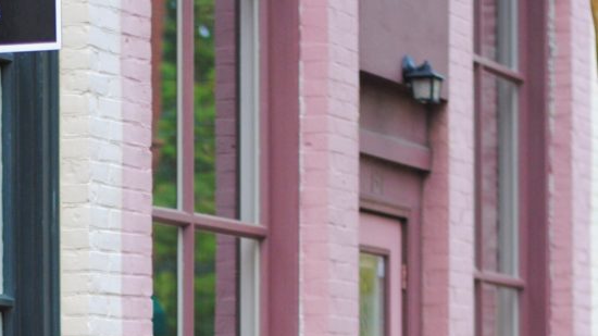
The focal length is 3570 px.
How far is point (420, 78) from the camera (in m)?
17.86
